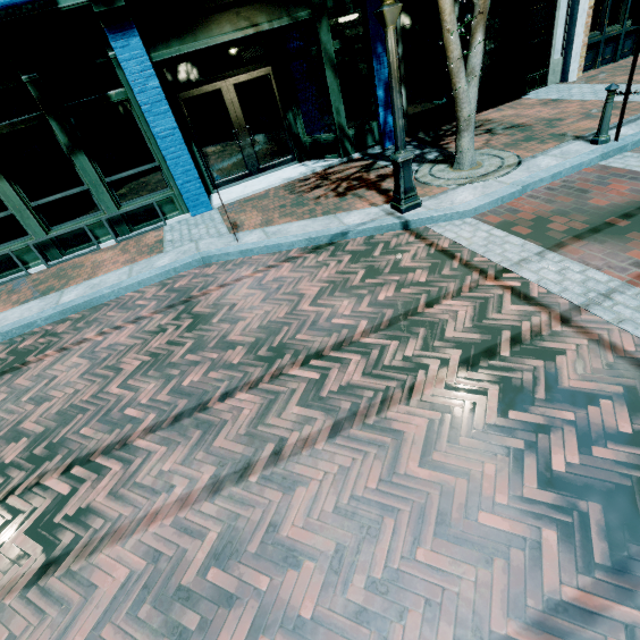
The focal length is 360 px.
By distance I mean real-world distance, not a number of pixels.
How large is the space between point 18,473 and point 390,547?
12.0 feet

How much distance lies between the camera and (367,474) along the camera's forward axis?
9.08 ft

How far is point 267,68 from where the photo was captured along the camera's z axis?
8323 millimetres

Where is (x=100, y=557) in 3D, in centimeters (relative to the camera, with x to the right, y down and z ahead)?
(-165, 178, 275)

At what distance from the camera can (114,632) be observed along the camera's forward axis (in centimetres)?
235

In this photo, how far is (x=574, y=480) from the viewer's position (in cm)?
241

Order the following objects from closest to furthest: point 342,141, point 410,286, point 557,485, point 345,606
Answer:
point 345,606 < point 557,485 < point 410,286 < point 342,141

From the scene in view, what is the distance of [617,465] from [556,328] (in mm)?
1382

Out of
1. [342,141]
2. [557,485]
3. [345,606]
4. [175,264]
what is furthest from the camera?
[342,141]

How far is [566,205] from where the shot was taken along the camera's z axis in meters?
5.11

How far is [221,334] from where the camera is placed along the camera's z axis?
15.3 feet

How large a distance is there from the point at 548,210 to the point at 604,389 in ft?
10.7

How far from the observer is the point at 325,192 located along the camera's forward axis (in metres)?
7.59

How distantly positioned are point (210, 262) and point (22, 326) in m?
3.16

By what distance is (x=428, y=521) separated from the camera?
2424 millimetres

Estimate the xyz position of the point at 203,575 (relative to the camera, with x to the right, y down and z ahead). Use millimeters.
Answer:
(-789, 1734, 2492)

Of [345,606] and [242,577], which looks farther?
[242,577]

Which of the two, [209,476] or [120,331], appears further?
[120,331]

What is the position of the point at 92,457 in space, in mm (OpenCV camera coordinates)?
(-2202, 1330, 3542)

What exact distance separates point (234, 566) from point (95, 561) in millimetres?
1130

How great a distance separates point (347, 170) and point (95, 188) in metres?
5.41

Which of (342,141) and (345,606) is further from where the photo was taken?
(342,141)

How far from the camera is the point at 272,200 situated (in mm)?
7968
